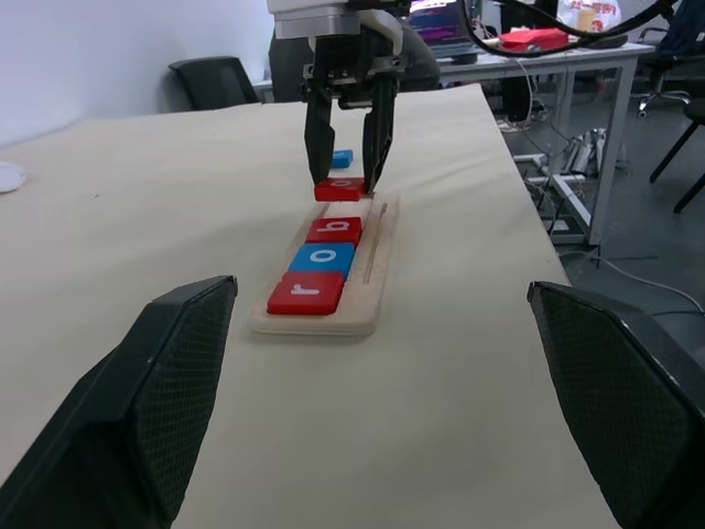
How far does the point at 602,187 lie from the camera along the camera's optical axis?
1180mm

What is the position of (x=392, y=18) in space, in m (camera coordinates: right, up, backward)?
(0.024, 0.149, -0.255)

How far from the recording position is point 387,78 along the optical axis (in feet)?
0.84

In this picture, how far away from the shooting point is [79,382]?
6.0cm

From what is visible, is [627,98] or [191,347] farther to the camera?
[627,98]

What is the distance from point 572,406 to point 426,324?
0.369 ft

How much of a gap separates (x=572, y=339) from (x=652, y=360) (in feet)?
0.06

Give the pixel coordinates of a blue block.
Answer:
(343, 158)

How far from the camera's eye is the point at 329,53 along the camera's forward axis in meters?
0.25

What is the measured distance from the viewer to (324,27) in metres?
0.23

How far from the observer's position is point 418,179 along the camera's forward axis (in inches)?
14.74

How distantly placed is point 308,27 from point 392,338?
0.17 metres

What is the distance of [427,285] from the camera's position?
0.23 meters

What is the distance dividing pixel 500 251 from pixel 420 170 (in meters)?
0.17

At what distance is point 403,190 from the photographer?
35.2 cm

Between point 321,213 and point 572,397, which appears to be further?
point 321,213

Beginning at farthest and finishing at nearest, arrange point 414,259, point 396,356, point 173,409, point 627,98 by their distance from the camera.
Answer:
1. point 627,98
2. point 414,259
3. point 396,356
4. point 173,409

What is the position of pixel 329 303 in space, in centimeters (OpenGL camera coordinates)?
(-1.0, -1.6, -20.3)
